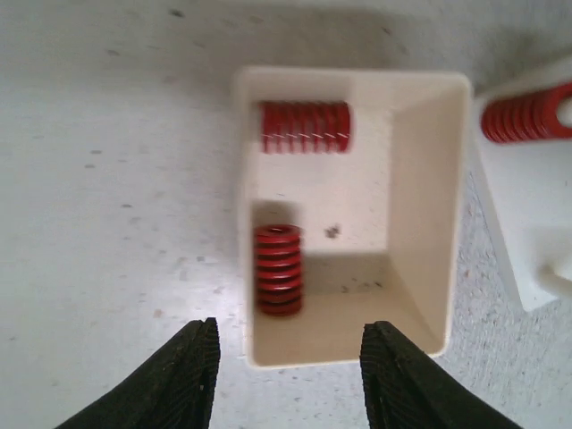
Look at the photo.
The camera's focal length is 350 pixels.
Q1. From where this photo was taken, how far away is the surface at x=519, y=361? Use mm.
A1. Estimated at 278 mm.

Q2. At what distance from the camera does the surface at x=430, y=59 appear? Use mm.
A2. The camera is 227 mm from the surface at x=430, y=59.

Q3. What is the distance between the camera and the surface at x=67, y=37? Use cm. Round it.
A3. Somewhere near 20 cm.

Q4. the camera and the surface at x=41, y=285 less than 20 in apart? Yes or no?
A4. Yes

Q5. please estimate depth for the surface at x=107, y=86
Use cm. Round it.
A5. Maybe 21 cm.

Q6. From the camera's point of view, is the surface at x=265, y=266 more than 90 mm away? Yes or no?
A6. Yes

